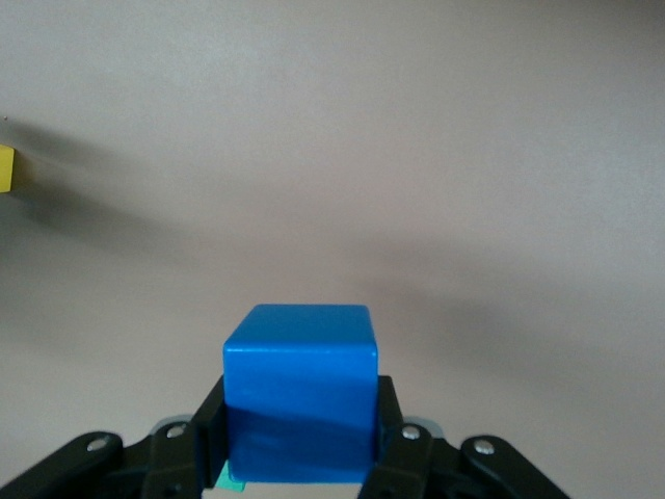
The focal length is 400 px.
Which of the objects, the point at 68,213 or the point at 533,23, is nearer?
the point at 533,23

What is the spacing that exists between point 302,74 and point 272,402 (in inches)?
13.73

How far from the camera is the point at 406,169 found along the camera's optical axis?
0.414 meters

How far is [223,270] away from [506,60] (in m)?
0.360

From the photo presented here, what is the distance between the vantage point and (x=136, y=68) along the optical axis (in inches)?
15.99

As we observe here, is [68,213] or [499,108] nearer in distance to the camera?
[499,108]

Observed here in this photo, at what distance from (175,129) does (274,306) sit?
0.318 meters

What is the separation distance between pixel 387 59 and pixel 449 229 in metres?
0.181

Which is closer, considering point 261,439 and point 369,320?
point 261,439

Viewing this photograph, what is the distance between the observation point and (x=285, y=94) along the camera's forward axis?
40.3 centimetres

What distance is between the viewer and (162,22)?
393 millimetres

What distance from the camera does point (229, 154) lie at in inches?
16.57

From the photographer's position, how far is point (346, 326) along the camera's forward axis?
14.9 cm

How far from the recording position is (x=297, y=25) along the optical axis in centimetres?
38.7

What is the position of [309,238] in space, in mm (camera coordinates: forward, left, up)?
(436, 28, 14)

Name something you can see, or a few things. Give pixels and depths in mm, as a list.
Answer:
- blue block (299,399): 131 mm

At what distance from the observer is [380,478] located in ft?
0.290

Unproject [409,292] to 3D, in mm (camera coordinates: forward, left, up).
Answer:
(441, -82, -46)
